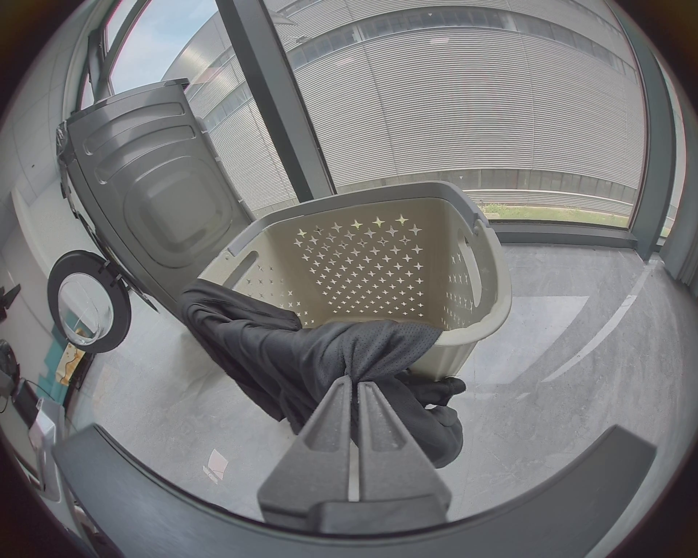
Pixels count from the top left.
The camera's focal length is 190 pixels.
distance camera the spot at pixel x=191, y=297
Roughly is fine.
Approximately 214 mm

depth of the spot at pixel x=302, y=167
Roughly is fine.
Approximately 552 mm

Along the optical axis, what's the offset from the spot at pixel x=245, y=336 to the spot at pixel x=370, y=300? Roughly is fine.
Approximately 298 mm

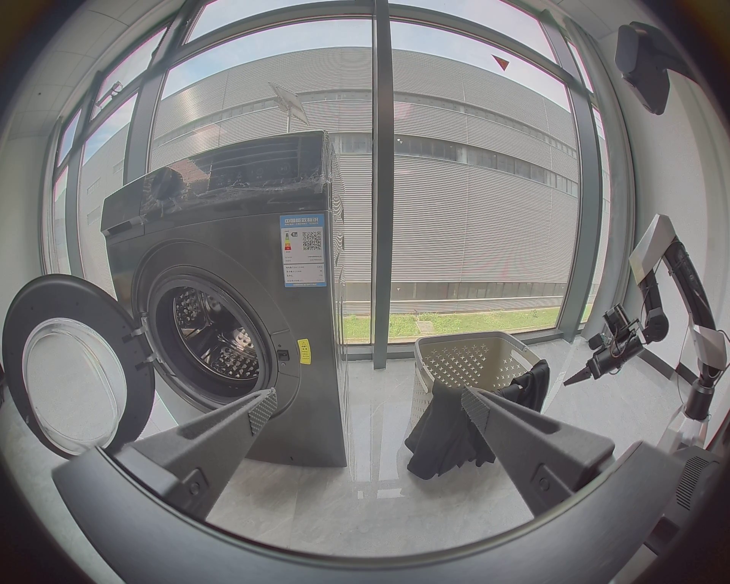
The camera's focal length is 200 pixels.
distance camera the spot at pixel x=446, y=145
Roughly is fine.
Approximately 774 mm

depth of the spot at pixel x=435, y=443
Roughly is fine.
Approximately 416 mm

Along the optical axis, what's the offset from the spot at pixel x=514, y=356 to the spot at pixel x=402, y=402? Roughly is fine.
Approximately 203 mm

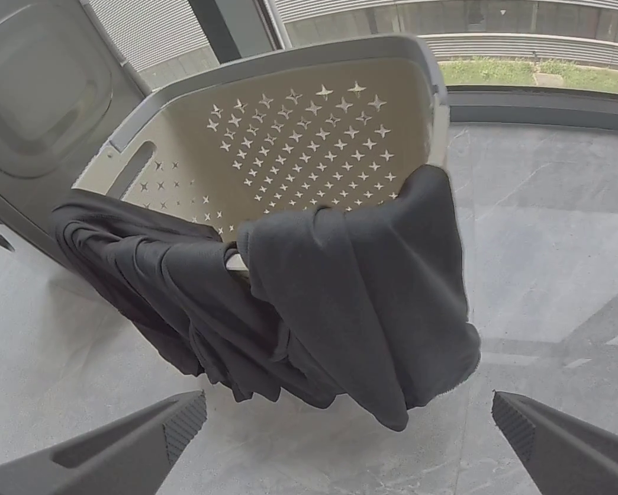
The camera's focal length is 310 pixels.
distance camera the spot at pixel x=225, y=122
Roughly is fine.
Approximately 423 mm

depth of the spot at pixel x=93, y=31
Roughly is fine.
Approximately 456 mm

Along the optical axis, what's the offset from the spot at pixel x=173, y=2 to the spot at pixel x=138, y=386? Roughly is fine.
Approximately -88 mm

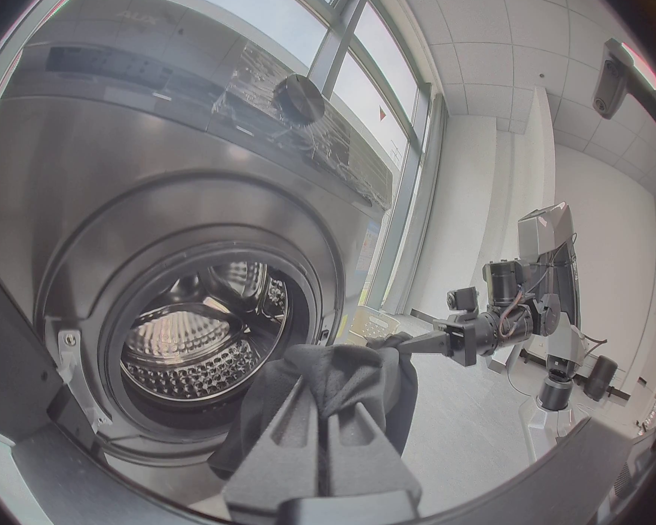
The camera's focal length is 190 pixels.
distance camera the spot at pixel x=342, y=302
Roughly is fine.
Approximately 395 mm

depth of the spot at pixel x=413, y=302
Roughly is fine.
Approximately 2351 mm

